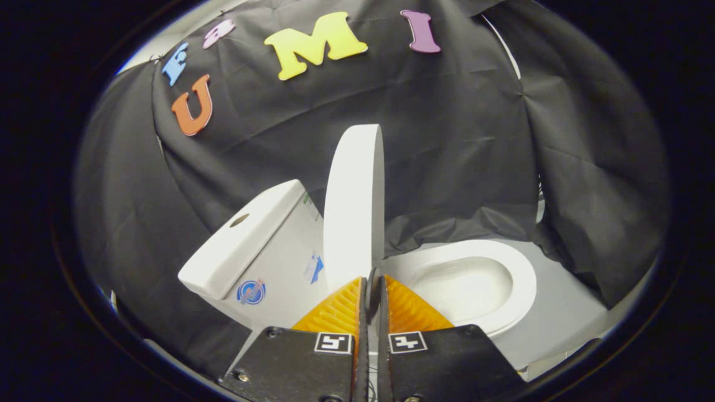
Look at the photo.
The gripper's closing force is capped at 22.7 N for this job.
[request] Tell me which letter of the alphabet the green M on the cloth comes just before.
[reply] The M on the cloth is yellow, not green, and it comes just before N.
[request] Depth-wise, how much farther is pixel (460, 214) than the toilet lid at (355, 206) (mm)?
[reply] 944 mm
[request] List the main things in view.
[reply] White toilet, colourful letters, black cloth, gripper fingers
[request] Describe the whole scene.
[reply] A white toilet with its lid raised stands in front of a draped black cloth. Several colourful letters are fixed to the cloth above it. A gripper with orange ribbed fingers reaches in from the bottom of the view.
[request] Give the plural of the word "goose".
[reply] Geese
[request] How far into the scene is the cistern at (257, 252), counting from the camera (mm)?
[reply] 278 mm
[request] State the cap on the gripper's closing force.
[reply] The closing force is capped at 22.7 N.
